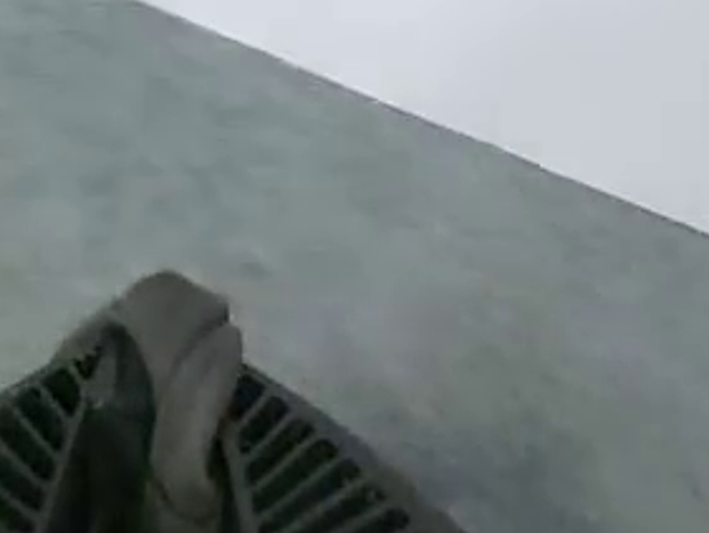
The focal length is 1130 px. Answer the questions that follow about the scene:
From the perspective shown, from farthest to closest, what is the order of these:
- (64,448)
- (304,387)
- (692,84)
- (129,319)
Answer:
(692,84)
(304,387)
(129,319)
(64,448)

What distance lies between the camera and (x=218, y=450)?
12.0 centimetres

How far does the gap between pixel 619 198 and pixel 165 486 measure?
379mm

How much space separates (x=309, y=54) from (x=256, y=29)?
2.5 cm

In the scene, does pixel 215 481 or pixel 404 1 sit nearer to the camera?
pixel 215 481

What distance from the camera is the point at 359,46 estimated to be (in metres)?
0.465

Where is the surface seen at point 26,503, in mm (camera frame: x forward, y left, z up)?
(106, 31, -22)

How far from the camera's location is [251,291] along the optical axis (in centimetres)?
40.4

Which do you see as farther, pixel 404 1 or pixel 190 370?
pixel 404 1

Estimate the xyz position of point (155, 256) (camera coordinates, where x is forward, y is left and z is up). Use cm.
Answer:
(39.8, 7.0, 0.3)

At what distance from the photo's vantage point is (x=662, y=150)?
1.549ft

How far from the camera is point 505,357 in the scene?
0.424 m

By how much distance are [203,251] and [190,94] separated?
0.068 meters

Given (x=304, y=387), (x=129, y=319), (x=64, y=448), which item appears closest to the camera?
(x=64, y=448)

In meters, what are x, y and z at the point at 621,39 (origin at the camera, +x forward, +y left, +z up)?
(0.437, -0.101, 0.086)

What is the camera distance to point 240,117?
0.437 metres

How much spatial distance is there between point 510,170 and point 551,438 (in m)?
0.111

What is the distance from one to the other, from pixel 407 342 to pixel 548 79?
12.6cm

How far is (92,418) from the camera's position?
11.9cm

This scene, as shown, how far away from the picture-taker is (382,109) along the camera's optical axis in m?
0.459

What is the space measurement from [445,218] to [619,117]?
0.276 feet

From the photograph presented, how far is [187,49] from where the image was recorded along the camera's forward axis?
0.445 metres

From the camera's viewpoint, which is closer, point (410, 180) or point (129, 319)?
point (129, 319)
